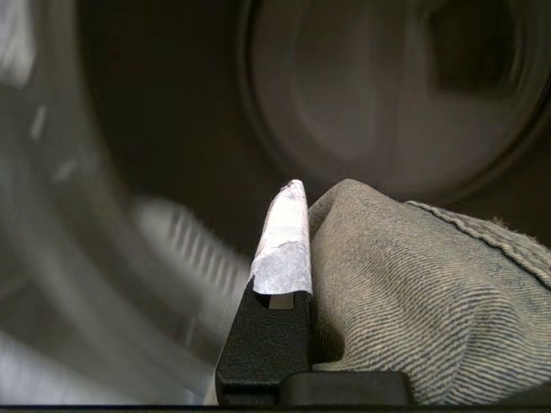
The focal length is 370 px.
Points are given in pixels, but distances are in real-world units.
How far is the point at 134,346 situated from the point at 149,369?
22mm

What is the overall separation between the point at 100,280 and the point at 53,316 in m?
0.06

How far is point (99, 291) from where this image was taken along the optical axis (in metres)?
0.31

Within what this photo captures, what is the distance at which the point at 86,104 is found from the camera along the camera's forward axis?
0.876 feet

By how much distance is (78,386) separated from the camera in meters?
0.34

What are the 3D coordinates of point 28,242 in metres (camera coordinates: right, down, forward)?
(-0.198, 0.029, 0.308)

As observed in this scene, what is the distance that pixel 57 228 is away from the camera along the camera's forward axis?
0.987 ft

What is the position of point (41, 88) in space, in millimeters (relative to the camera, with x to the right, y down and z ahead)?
(-160, -81, 261)

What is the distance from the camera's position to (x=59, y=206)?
29.6 cm

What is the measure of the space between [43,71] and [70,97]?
0.071 ft

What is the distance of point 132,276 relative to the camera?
302mm

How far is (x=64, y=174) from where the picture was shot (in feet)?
0.94

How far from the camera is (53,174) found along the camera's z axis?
28.8cm

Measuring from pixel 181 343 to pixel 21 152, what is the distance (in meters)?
0.19

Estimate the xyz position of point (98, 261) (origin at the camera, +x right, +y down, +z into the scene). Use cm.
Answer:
(-14.1, 4.4, 30.3)

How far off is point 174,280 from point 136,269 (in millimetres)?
31

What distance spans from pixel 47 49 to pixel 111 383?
26.4cm

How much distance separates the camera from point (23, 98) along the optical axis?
0.871 ft
